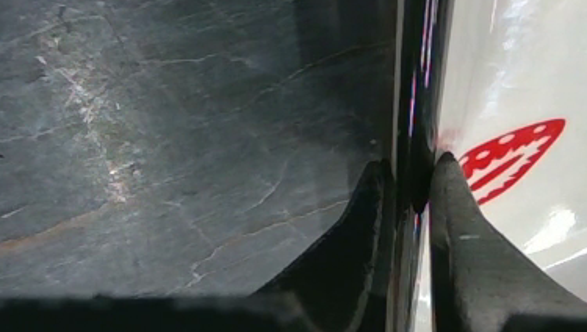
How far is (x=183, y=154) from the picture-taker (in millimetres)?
134

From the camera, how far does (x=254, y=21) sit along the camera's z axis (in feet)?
0.364

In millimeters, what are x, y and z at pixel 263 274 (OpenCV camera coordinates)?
(-7, 28, 183)

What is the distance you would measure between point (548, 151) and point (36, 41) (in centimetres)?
12.4

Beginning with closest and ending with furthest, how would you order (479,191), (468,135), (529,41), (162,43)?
(162,43) → (529,41) → (468,135) → (479,191)

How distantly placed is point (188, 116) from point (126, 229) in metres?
0.034

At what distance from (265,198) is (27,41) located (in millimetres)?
65

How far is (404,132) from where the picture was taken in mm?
133

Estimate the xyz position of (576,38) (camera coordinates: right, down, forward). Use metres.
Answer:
(0.060, -0.027, 0.134)

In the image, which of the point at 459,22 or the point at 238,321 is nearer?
the point at 238,321

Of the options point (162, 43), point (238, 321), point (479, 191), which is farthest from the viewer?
point (479, 191)

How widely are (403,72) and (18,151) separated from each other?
0.067 m

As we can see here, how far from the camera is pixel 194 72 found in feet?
0.385

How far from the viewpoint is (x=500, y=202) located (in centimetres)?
18.5

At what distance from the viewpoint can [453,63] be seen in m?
0.130

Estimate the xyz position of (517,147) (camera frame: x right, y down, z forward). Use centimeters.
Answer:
(5.6, -0.4, 16.4)

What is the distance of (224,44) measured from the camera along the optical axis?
11.4cm

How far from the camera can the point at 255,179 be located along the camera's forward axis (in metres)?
0.147

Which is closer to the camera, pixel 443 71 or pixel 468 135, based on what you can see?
pixel 443 71

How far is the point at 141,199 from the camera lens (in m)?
0.142

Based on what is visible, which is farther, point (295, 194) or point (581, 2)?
point (295, 194)

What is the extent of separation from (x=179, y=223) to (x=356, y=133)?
1.64 inches

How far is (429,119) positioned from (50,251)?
0.259 ft
